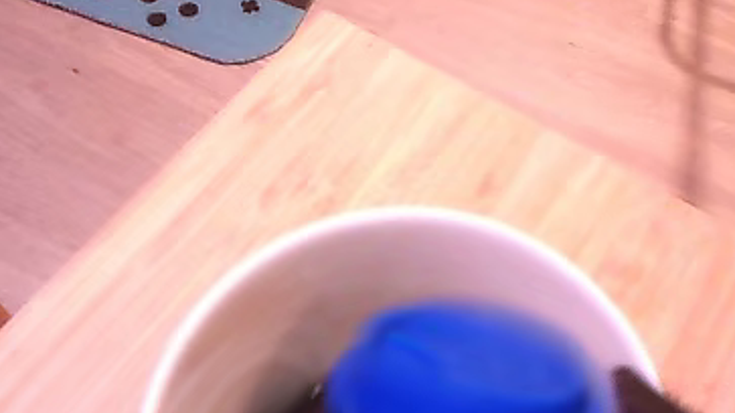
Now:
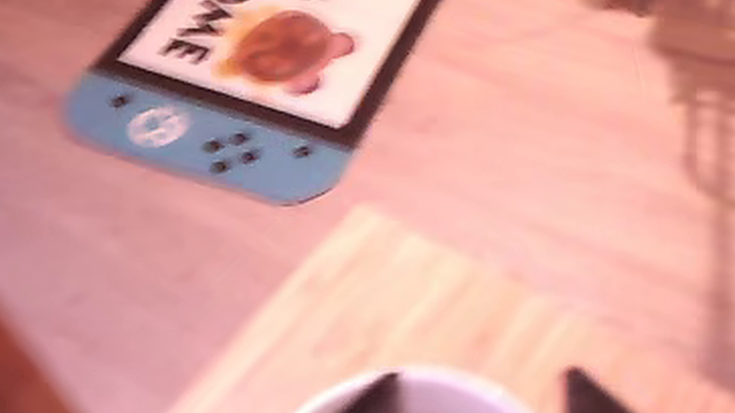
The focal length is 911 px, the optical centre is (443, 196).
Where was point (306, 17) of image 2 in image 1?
out of view
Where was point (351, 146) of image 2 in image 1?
[302, 2]
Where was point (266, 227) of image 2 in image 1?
[209, 87]
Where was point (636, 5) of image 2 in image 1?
out of view
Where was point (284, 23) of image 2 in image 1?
out of view
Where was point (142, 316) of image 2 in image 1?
[72, 179]
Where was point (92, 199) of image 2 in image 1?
[13, 49]
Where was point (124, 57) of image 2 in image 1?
out of view
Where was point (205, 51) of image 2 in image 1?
out of view
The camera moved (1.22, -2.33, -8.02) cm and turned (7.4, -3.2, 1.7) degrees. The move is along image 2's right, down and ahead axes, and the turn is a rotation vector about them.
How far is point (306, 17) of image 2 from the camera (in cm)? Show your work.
Same point in image 1: out of view, so can't triangulate
Depth ~ 150.3 cm
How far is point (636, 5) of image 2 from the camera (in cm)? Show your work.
Same point in image 1: out of view, so can't triangulate
Depth ~ 158.2 cm
